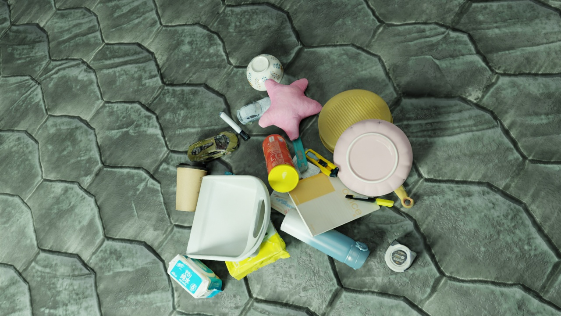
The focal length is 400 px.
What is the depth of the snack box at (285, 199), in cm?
108.2
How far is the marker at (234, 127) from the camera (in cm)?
119.6
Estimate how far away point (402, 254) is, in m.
0.938
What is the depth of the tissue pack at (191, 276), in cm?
105.3
